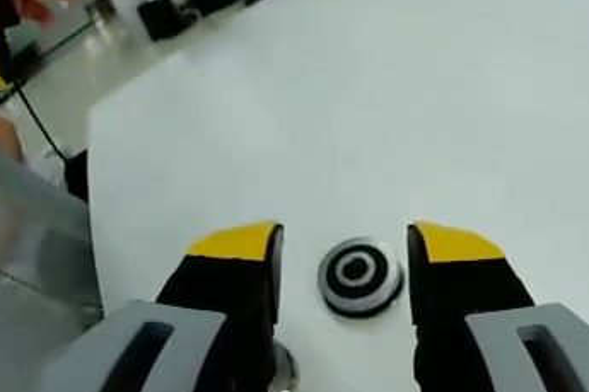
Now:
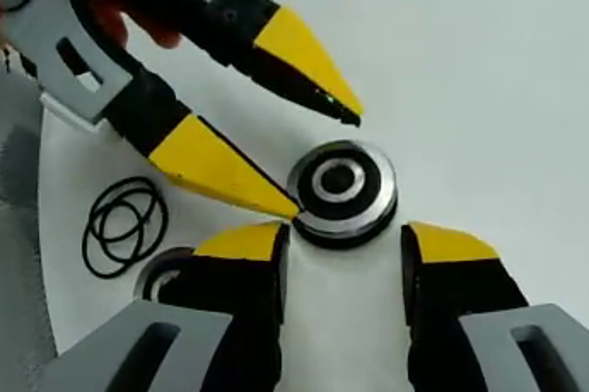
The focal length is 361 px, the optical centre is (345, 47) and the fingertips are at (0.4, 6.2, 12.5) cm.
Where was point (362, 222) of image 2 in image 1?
[377, 298]
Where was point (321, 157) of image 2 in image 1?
[341, 253]
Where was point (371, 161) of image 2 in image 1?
[380, 253]
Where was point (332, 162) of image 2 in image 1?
[349, 256]
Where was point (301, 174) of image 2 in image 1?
[327, 267]
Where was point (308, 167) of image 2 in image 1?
[332, 262]
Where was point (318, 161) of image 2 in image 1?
[339, 256]
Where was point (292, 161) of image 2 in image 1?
[320, 258]
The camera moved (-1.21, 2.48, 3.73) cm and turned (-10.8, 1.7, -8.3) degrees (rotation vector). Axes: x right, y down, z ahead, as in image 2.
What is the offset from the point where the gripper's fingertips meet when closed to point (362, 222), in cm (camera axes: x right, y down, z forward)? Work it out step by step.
Same point in image 1: (377, 298)
Lens distortion: too large to triangulate
Depth ≈ 11.3 cm
Right of the camera ≈ 0.6 cm
Down from the camera ≈ 6.0 cm
Offset = (right, down, depth) − fingertips = (0.6, 6.0, 11.3) − (0.4, 6.2, 12.5) = (0.2, -0.2, -1.2) cm
Between the fingers? yes
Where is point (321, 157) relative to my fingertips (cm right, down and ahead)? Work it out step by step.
Same point in image 1: (341, 253)
Lens distortion: too large to triangulate
Depth ≈ 13.6 cm
Right of the camera ≈ -0.9 cm
Down from the camera ≈ 4.3 cm
Offset = (right, down, depth) − fingertips = (-0.9, 4.3, 13.6) − (0.4, 6.2, 12.5) = (-1.3, -1.9, 1.1) cm
Between the fingers? no
